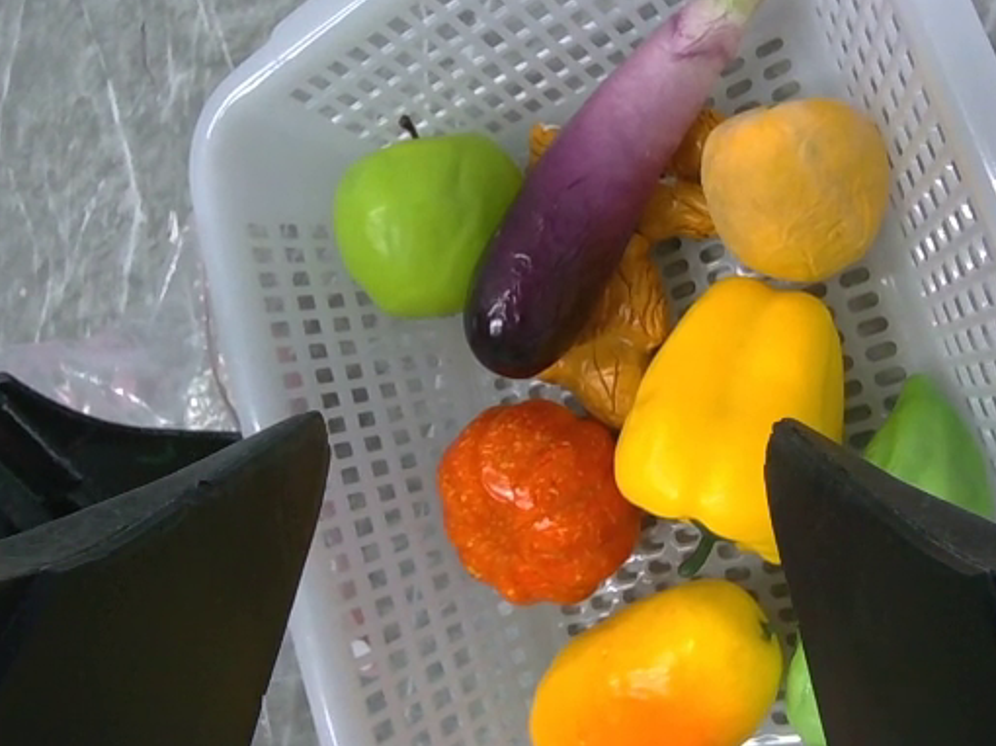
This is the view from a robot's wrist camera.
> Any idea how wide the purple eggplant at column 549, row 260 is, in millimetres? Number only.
36
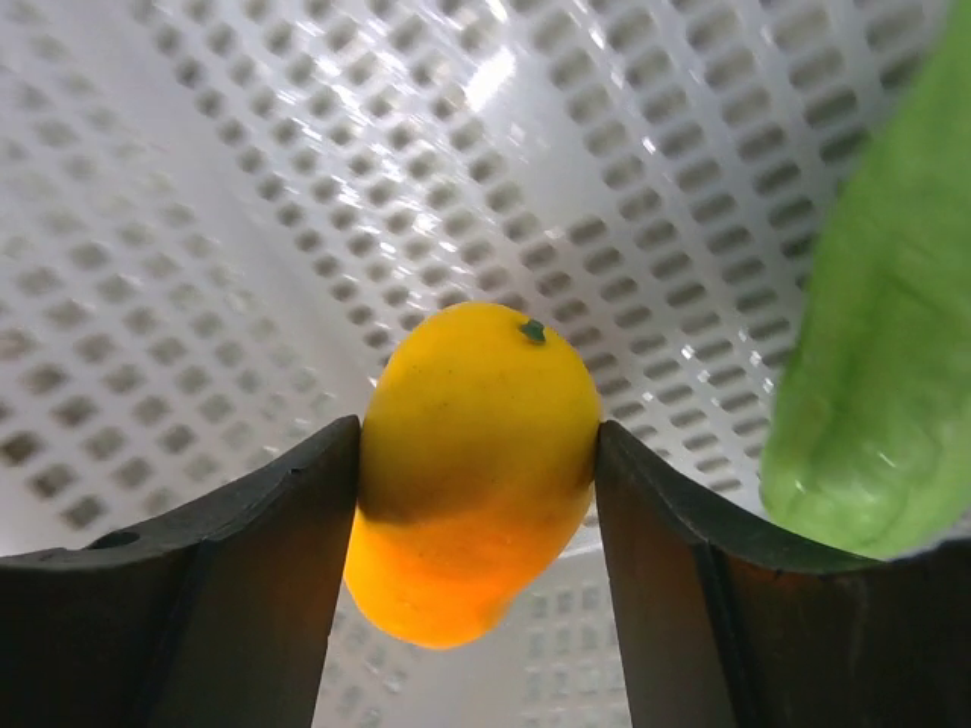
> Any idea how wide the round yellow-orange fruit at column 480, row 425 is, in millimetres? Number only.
56
